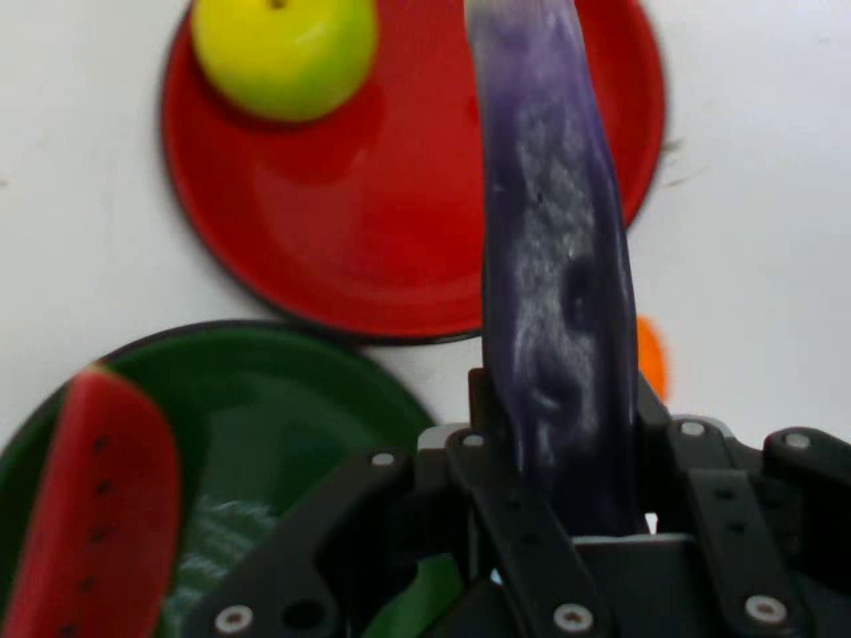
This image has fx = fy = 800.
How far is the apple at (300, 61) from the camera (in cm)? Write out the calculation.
True size ≈ 8.0 cm
Edge pixels: (198, 61), (372, 61)
Size in the image = 372 - 198 = 174 px
Distance from the camera = focal length * true size / size in the image = 800 * 8.0 / 174 = 36.8 cm
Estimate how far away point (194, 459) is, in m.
0.367
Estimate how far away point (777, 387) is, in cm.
38.7
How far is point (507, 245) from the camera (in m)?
0.169
